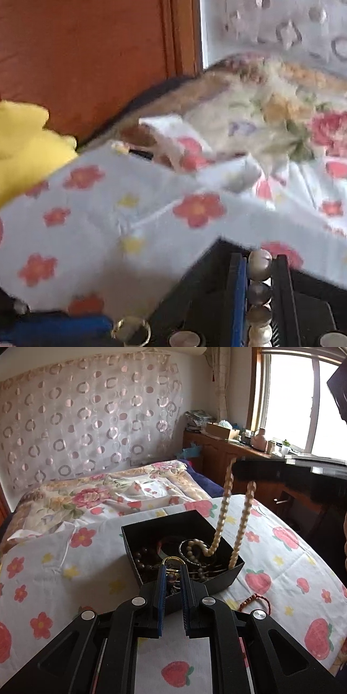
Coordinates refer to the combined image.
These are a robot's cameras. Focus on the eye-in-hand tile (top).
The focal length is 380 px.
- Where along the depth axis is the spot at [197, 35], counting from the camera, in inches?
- 89.8 in
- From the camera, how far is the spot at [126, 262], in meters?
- 0.362 m
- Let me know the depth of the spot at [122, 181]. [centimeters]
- 47.2 cm
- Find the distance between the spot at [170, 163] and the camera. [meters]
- 0.800 m
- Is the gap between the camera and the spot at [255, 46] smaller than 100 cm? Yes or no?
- no
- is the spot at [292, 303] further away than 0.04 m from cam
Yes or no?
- yes
